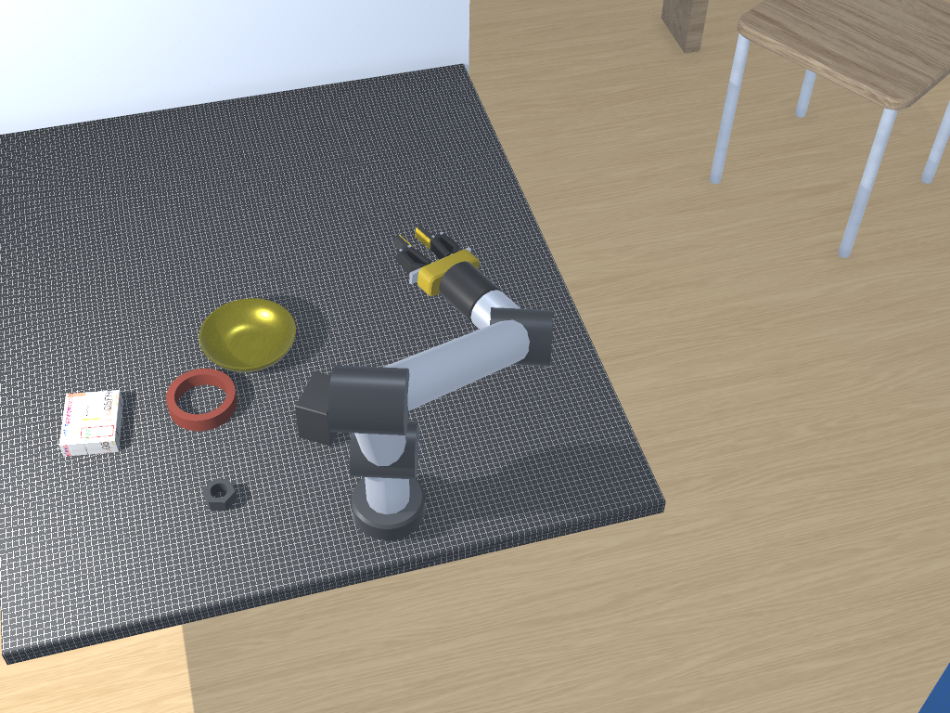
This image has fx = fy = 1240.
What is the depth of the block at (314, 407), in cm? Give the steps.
Actual size ≈ 9.3 cm
Edges: (311, 377), (318, 442)
Size in pixels = √((318 − 311)² + (442 − 377)²) = 65 px
Distance from the camera = focal length × actual size ÷ size in pixels = 1240 × 9.3 ÷ 65 = 177.4 cm
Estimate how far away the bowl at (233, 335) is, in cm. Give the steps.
Actual size ≈ 14.2 cm
Edges: (199, 335), (294, 335)
Size in pixels = 294 − 199 = 95 px
Distance from the camera = focal length × actual size ÷ size in pixels = 1240 × 14.2 ÷ 95 = 185.3 cm
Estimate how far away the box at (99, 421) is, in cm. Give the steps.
Actual size ≈ 8.2 cm
Edges: (62, 425), (121, 420)
Size in pixels = √((121 − 62)² + (425 − 420)²) = 59 px
Distance from the camera = focal length × actual size ÷ size in pixels = 1240 × 8.2 ÷ 59 = 172.3 cm
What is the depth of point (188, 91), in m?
2.28
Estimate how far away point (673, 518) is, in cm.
245.4
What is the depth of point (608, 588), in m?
2.35
